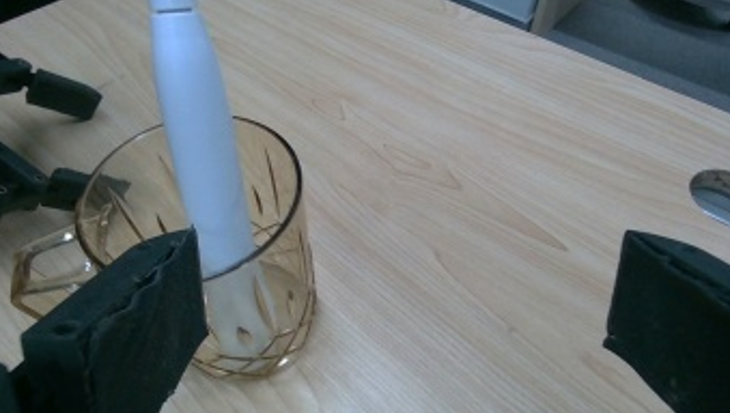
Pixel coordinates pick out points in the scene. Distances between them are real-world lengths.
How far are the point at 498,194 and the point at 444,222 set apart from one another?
0.042 meters

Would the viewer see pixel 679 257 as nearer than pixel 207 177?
Yes

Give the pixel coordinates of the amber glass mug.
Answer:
(216, 285)

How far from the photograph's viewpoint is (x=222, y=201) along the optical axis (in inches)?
6.88

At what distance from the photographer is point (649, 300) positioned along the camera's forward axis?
80mm

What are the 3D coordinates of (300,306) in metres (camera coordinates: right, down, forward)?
(-0.028, 0.043, 0.199)

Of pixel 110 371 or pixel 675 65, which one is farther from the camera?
pixel 675 65

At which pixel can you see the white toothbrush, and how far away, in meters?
[199,123], 0.163 meters

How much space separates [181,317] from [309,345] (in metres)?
0.156

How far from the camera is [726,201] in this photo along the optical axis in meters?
0.302

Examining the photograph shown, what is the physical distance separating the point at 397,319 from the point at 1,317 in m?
0.205

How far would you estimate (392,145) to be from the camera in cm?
31.8

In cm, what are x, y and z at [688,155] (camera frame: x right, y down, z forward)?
(21.7, -3.4, 31.3)

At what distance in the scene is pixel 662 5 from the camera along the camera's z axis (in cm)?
152.6

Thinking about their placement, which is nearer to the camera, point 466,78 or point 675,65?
point 466,78

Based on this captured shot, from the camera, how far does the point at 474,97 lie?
35.0cm

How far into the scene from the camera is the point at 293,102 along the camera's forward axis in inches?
13.67

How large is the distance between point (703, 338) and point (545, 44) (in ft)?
1.223

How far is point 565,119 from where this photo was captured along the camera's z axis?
33.6 cm
